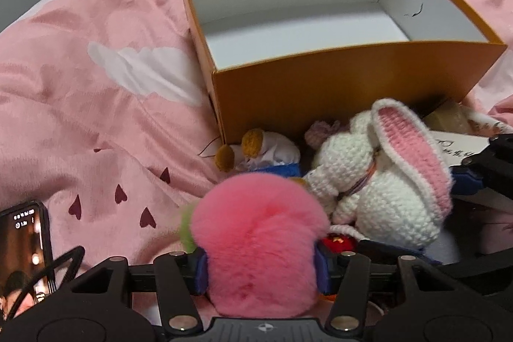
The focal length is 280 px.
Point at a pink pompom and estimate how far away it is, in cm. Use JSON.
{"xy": [260, 244], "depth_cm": 11.2}
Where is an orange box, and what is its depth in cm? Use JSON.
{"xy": [341, 93], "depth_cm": 18.5}
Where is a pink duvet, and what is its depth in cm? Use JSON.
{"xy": [79, 97], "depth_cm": 19.8}
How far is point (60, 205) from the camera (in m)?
0.135
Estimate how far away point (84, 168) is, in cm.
15.1
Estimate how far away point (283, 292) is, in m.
0.108
